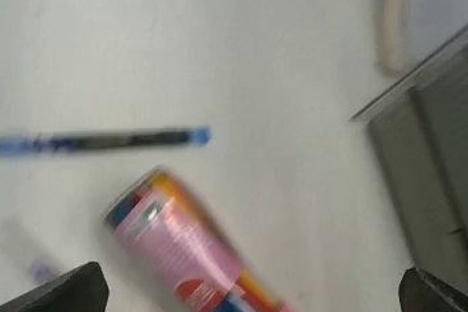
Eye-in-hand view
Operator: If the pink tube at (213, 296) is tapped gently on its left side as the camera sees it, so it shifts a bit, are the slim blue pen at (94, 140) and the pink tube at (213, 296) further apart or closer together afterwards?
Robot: Further apart
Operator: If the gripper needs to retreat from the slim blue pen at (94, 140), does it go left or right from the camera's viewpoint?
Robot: Right
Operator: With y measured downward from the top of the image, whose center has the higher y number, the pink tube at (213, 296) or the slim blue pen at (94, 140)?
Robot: The pink tube
